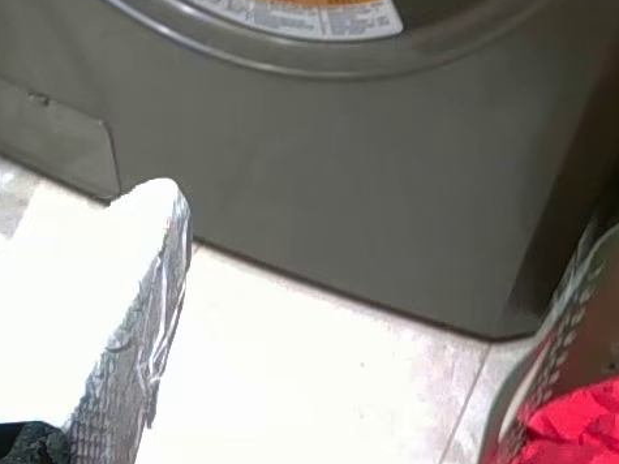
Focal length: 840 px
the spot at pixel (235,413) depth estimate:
82.4 cm
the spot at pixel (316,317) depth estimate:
89.1 cm
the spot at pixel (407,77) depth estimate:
65.2 cm
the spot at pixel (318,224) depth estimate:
82.8 cm
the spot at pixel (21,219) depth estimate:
95.5 cm
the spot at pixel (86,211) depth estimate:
95.4 cm
